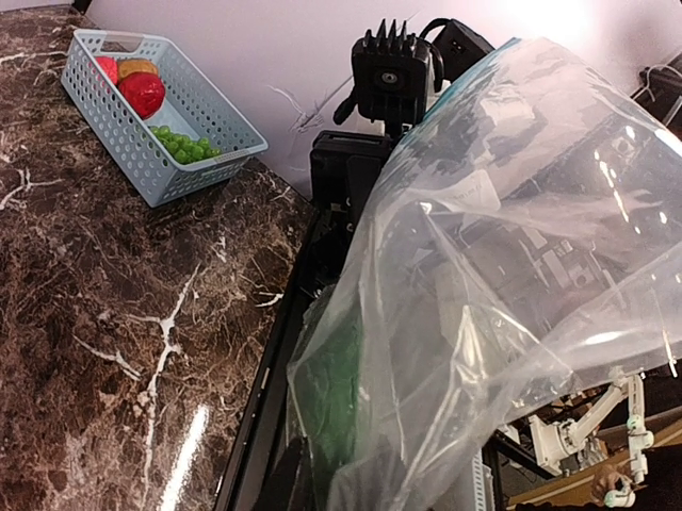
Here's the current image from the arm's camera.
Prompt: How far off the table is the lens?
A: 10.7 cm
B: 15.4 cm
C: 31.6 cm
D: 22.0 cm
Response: C

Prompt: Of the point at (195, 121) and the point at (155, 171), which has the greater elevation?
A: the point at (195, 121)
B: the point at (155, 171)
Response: B

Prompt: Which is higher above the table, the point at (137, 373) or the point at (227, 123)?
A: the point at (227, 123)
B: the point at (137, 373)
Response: A

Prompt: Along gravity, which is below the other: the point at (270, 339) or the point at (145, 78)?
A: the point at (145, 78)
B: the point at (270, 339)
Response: B

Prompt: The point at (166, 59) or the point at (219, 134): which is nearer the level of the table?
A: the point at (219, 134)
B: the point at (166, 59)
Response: A

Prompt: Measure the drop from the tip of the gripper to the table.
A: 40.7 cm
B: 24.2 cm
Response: B

